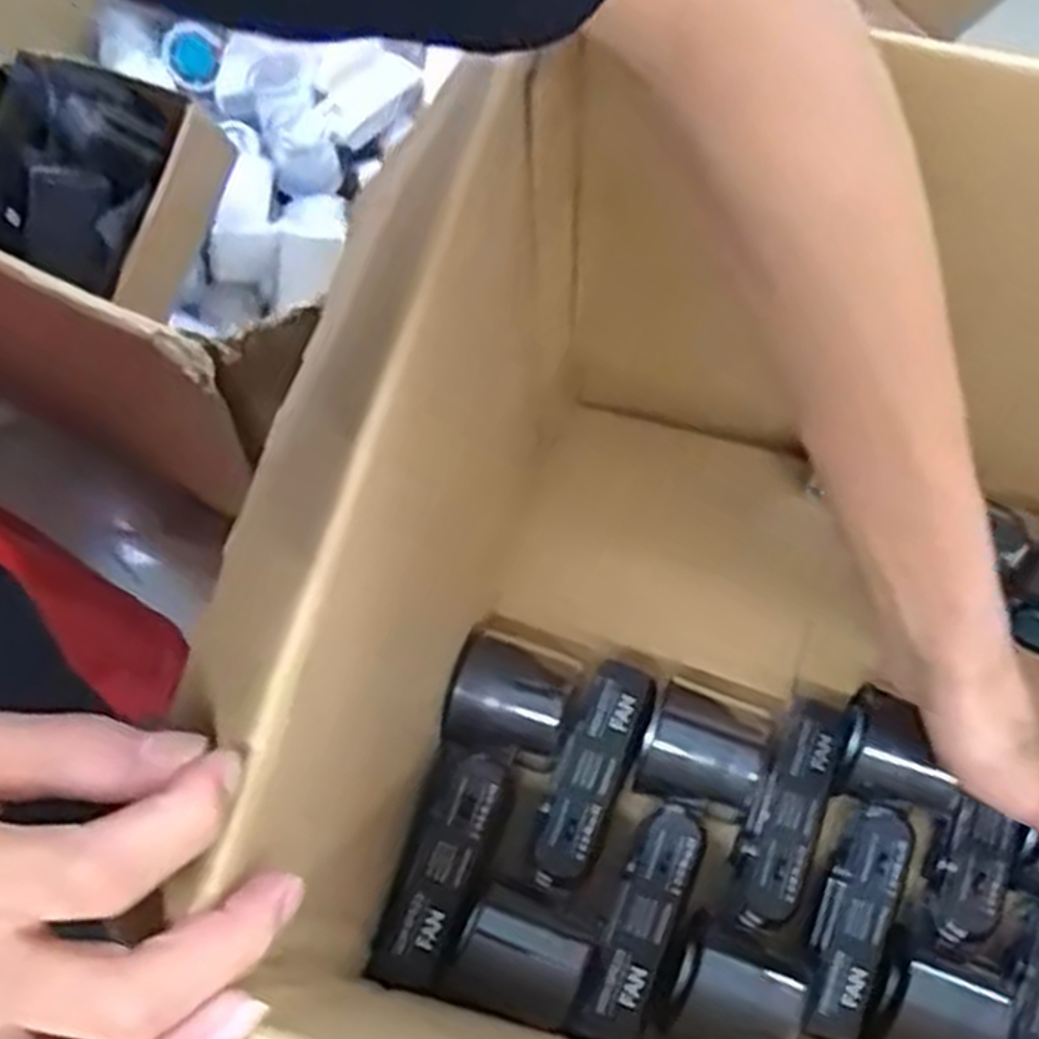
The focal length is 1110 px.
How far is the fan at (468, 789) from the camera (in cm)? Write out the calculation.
Edge pixels: (525, 646), (420, 990)
Physical span ~ 16.9 cm
Span in the image = sqrt((525 - 420)**2 + (990 - 646)**2) = 360 px
Depth = focal length * physical span / span in the image = 1110 * 16.9 / 360 = 52.1 cm
